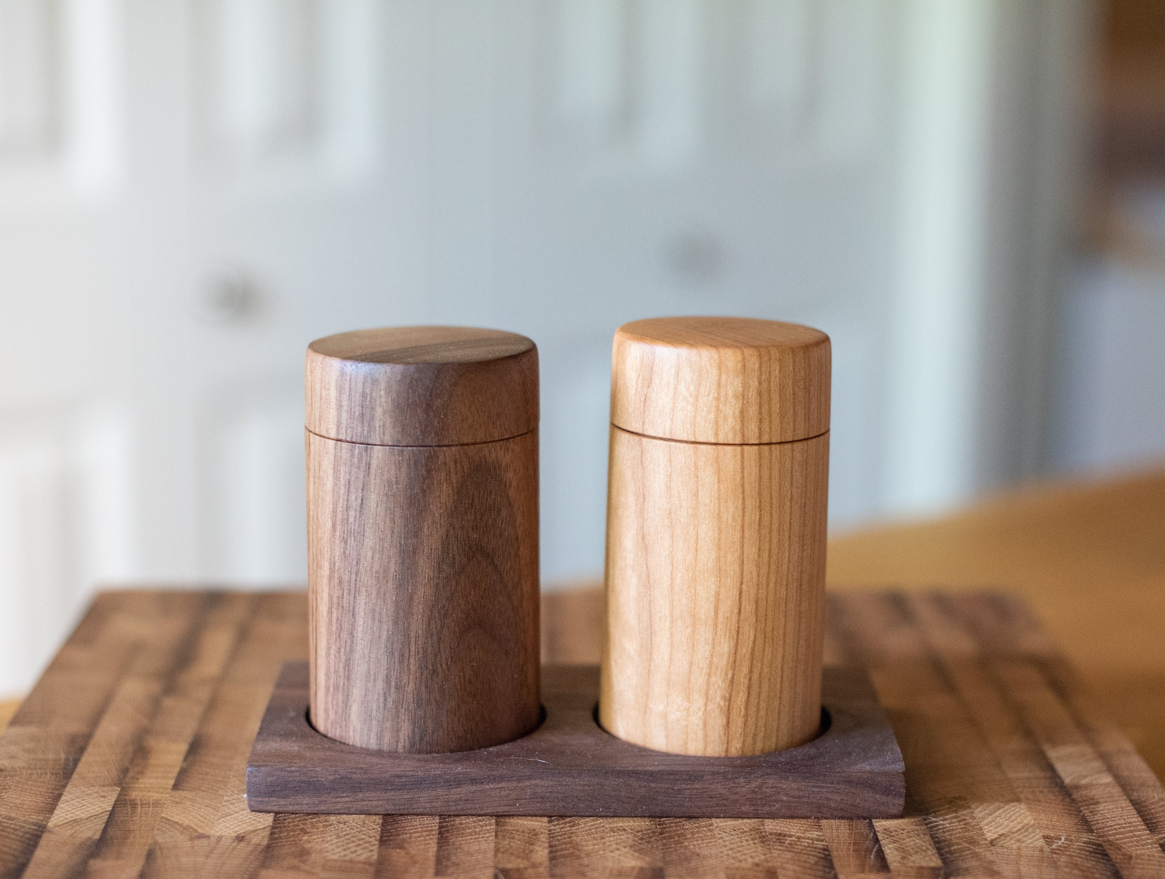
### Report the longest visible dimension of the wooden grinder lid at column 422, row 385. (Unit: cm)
5.4 cm

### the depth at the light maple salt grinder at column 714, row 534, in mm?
450 mm

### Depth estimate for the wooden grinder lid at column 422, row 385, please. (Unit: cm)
44.0 cm

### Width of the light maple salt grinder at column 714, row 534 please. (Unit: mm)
52 mm

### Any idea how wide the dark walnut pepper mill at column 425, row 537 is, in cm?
5.5 cm

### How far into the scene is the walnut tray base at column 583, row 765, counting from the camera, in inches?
18.2 in

